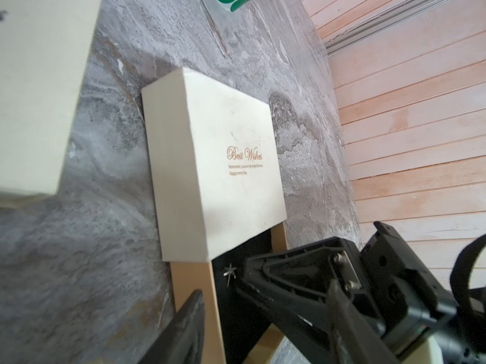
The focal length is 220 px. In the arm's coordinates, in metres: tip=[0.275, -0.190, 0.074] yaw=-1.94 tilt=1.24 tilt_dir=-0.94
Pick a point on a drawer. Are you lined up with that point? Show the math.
Drawer: at (191, 275)
Going straight down, the gripper lands at: (177, 293)
Offset right in the image ≈ -0.006 m (as if seen from straight overhead; perspective puts the point's pixel right of the landing spot)
Offset up in the image ≈ 0.008 m
Image right, in the arm's axes = (cos(yaw), sin(yaw)) = (cos(-1.94), sin(-1.94)) = (-0.361, -0.933)
Image up, in the arm's axes = (-sin(yaw), cos(yaw)) = (0.933, -0.361)
Move = offset right × image right + offset up × image up = -0.006 × (-0.361, -0.933) + 0.008 × (0.933, -0.361) = (0.010, 0.003) m
New position = tip + move = (0.275, -0.190) + (0.010, 0.003) = (0.285, -0.187) m
Distance to move = √(0.010² + 0.003²) = 0.010 m
Lined up (within 0.02 m)? 0.010 < 0.02, so yes
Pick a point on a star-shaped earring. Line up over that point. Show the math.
Star-shaped earring: at (230, 271)
Going straight down, the gripper lands at: (177, 293)
Offset right in the image ≈ 0.025 m
Offset up in the image ≈ 0.011 m
Image right, in the arm's axes = (cos(yaw), sin(yaw)) = (cos(-1.94), sin(-1.94)) = (-0.361, -0.933)
Image up, in the arm's axes = (-sin(yaw), cos(yaw)) = (0.933, -0.361)
Move = offset right × image right + offset up × image up = 0.025 × (-0.361, -0.933) + 0.011 × (0.933, -0.361) = (0.001, -0.027) m
New position = tip + move = (0.275, -0.190) + (0.001, -0.027) = (0.276, -0.217) m
Distance to move = √(0.001² + (-0.027)²) = 0.027 m
Lined up before moving (within 0.02 m)? 0.027 ≥ 0.02, so no
